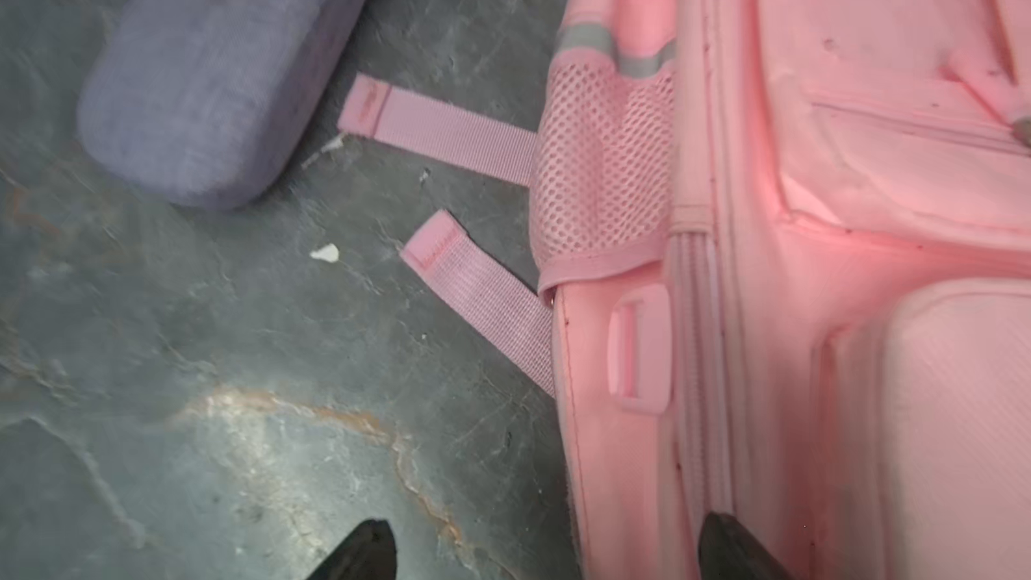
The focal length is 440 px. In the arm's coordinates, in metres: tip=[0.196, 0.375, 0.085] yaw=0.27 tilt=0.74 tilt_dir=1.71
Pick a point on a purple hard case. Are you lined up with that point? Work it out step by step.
Purple hard case: at (233, 43)
Going straight down, the gripper lands at: (517, 484)
Gap right in the picture ≈ -0.104 m
Gap up in the picture ≈ 0.142 m
Picture right, in the arm's axes = (cos(yaw), sin(yaw)) = (cos(0.27), sin(0.27)) = (0.964, 0.267)
Picture up, in the arm's axes = (-sin(yaw), cos(yaw)) = (-0.267, 0.964)
Move = gap right × picture right + gap up × picture up = -0.104 × (0.964, 0.267) + 0.142 × (-0.267, 0.964) = (-0.138, 0.109) m
New position = tip + move = (0.196, 0.375) + (-0.138, 0.109) = (0.058, 0.484) m
Length of the move = √((-0.138)² + 0.109²) = 0.176 m
Lined up (within 0.02 m)? 0.176 ≥ 0.02, so no
